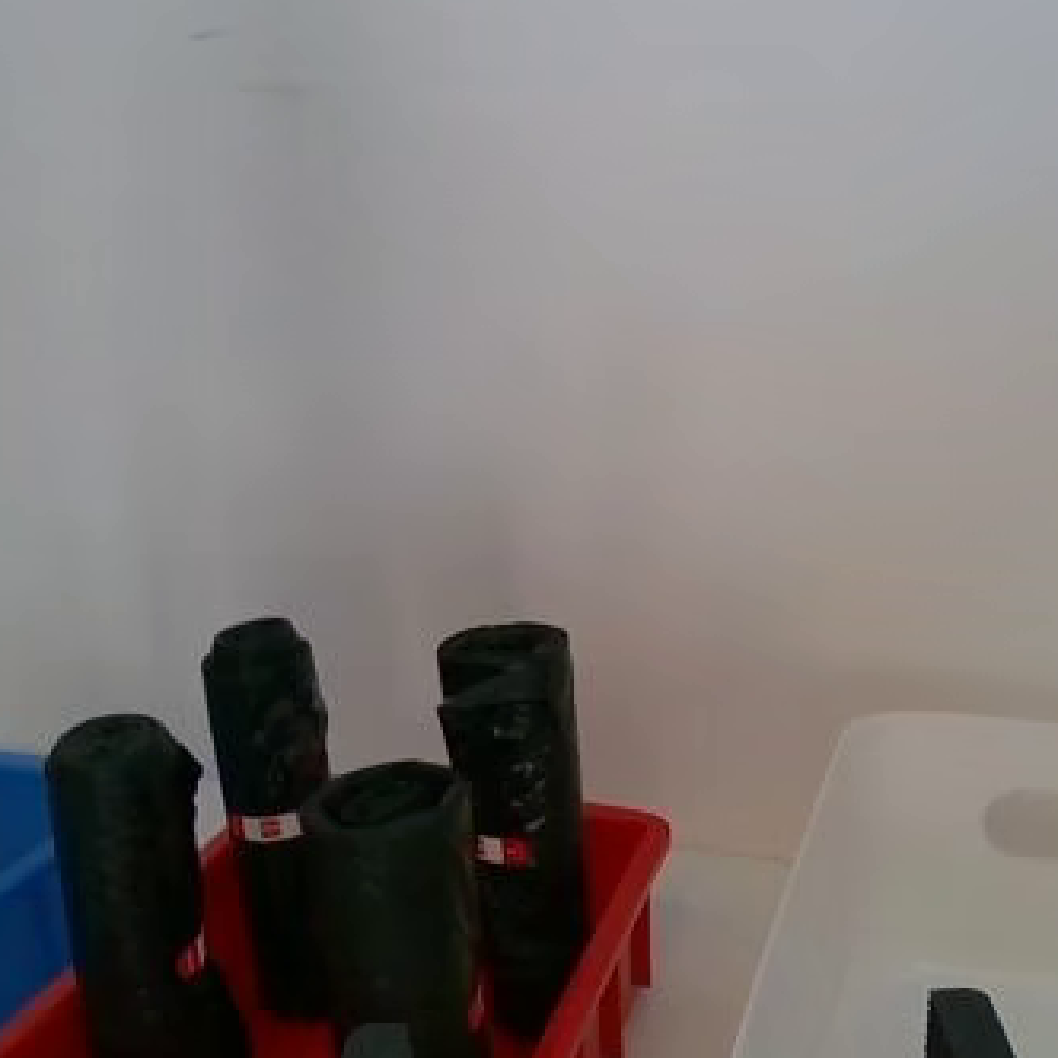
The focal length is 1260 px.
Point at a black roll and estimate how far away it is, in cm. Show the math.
Pixel: (387, 826)
Opposite edges: (332, 1004), (475, 992)
Apparent span = sqrt((475 - 332)^2 + (1004 - 992)^2) = 144 px
Actual span ≈ 3.9 cm
Distance from the camera = focal length * actual span / apparent span = 1260 * 3.9 / 144 = 34.1 cm
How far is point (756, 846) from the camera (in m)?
0.62
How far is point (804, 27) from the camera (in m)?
0.47
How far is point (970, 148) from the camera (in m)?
0.47
